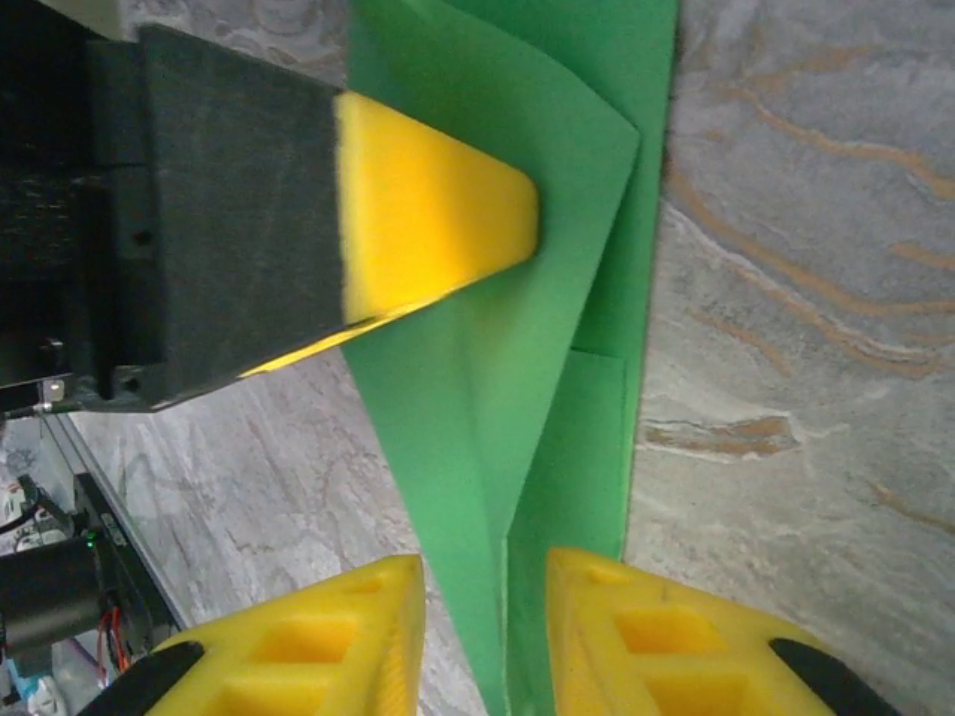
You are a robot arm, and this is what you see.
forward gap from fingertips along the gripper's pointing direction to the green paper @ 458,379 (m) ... 0.050
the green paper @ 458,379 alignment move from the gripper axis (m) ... 0.006 to the left, 0.010 up
